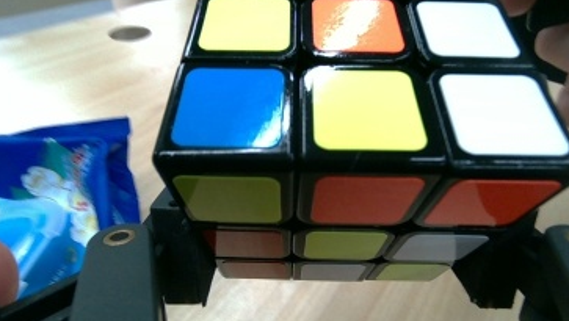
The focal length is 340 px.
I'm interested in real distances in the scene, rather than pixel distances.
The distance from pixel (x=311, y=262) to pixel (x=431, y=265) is 3.1 cm.
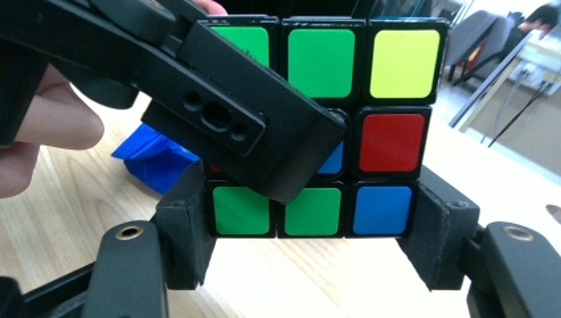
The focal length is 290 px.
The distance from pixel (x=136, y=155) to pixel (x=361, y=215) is 16.8 cm.
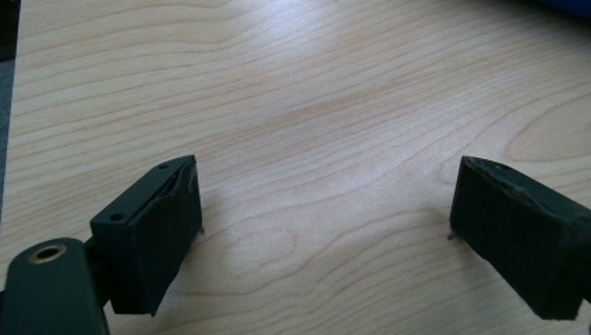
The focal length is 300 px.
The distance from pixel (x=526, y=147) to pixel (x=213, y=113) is 12.0 cm.
